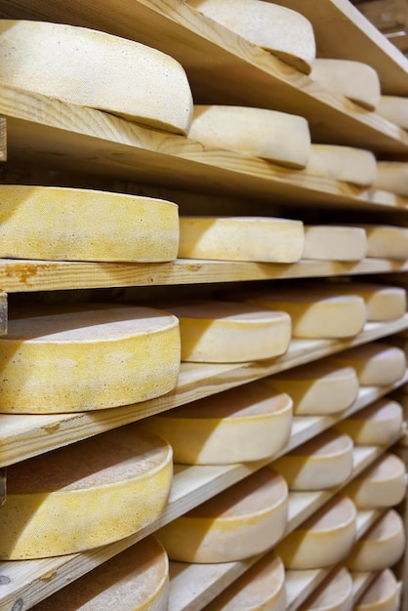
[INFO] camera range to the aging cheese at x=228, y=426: 7.1ft
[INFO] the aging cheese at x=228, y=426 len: 1.0ft
